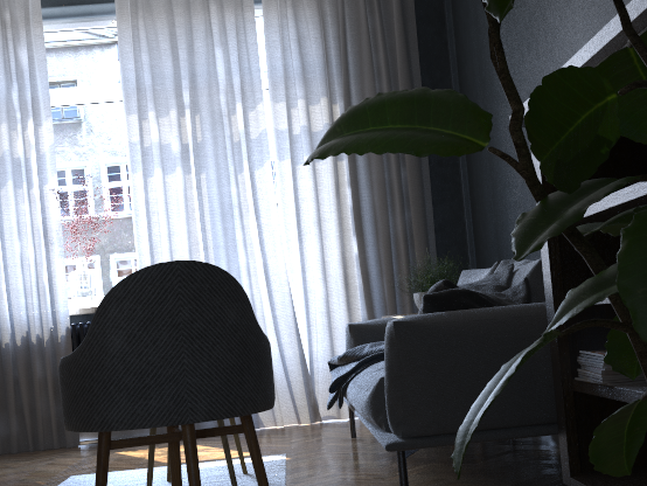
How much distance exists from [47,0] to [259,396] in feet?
14.3

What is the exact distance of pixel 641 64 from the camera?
3.62 ft

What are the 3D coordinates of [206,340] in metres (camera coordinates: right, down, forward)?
(-0.33, 0.27, 2.91)

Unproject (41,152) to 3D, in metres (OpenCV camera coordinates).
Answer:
(-1.69, -0.54, 6.33)

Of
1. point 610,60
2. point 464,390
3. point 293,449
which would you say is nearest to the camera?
point 610,60

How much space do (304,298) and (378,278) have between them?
0.48 meters

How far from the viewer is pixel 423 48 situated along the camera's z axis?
6681 mm

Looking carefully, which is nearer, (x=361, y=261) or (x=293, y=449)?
(x=293, y=449)

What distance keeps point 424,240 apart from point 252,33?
165 cm

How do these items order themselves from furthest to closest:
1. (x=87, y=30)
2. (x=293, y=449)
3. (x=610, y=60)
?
(x=87, y=30), (x=293, y=449), (x=610, y=60)

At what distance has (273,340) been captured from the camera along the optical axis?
6305 millimetres

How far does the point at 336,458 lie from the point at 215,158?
8.13ft

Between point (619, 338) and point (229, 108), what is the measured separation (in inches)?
216

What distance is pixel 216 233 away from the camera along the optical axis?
635 cm

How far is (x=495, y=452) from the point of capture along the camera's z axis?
4213 millimetres

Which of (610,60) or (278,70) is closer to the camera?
(610,60)

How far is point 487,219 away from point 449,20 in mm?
1457

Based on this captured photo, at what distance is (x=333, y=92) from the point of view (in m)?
6.41

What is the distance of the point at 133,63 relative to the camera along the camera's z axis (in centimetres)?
639

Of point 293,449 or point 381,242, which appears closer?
point 293,449

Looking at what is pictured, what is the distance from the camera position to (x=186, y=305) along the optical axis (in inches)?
113

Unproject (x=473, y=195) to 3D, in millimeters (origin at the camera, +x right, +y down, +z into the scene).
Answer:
(911, -285, 6291)

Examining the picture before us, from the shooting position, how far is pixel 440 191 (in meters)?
6.61
